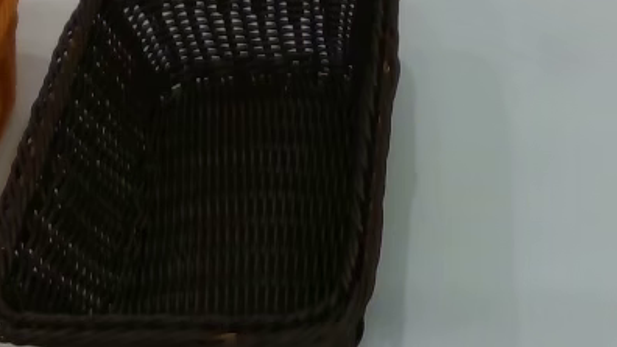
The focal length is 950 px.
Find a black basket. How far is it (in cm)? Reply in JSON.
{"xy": [200, 170], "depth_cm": 60.8}
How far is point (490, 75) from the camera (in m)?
0.653
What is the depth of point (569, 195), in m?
0.593
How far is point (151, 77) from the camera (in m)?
0.640
